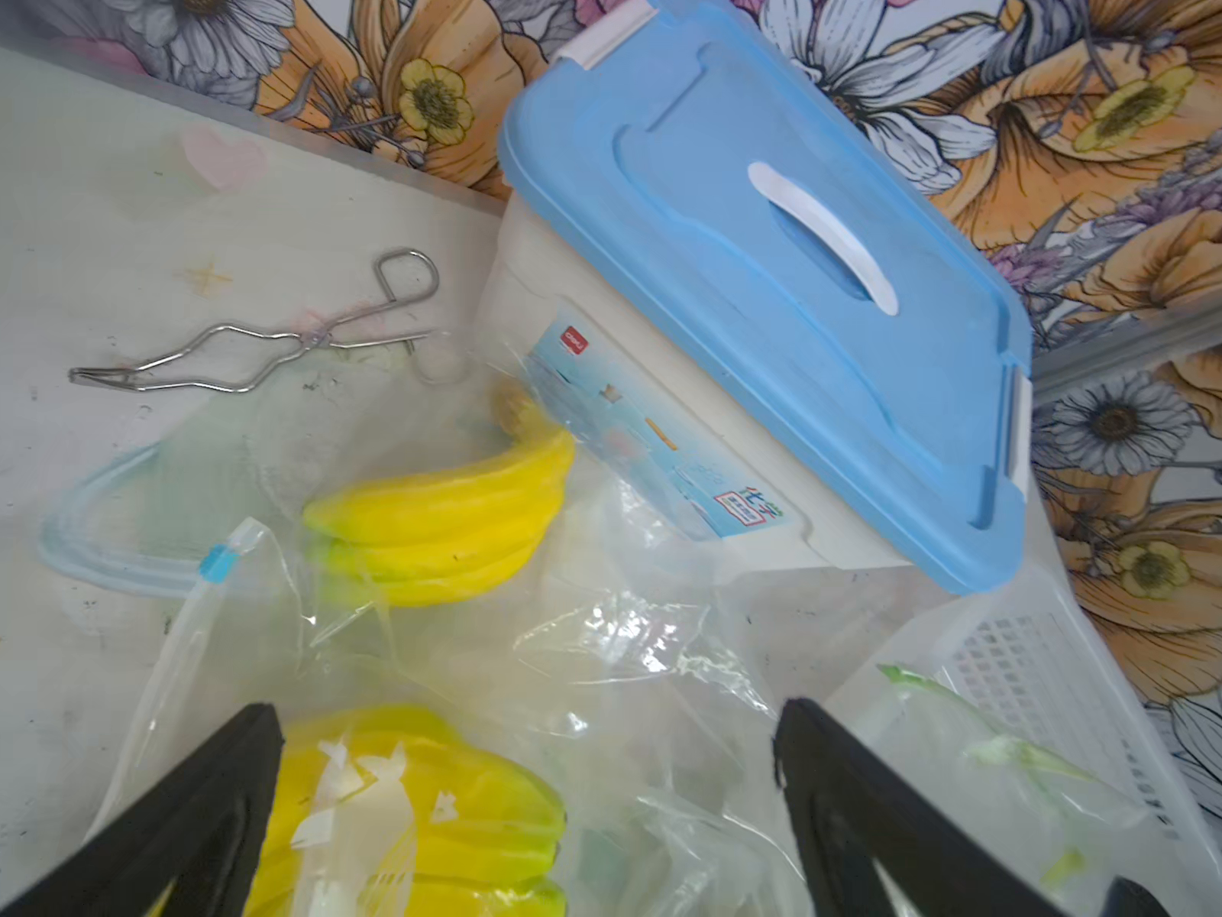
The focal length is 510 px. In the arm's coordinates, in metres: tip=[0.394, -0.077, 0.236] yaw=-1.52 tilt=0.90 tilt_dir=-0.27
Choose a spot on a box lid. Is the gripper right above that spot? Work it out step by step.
Box lid: pixel (690, 163)
Going straight down, the gripper lands at: (388, 681)
Error right in the image ~ 0.110 m
Error up in the image ~ 0.234 m
Image right, in the arm's axes = (cos(yaw), sin(yaw)) = (cos(-1.52), sin(-1.52)) = (0.051, -0.999)
Image up, in the arm's axes = (-sin(yaw), cos(yaw)) = (0.999, 0.051)
Move = error right * image right + error up * image up = 0.110 * (0.051, -0.999) + 0.234 * (0.999, 0.051) = (0.239, -0.098) m
New position = tip + move = (0.394, -0.077) + (0.239, -0.098) = (0.633, -0.175) m
Distance to move = sqrt(0.239**2 + (-0.098)**2) = 0.258 m
Lined up (within 0.02 m)? 0.258 >= 0.02, so no
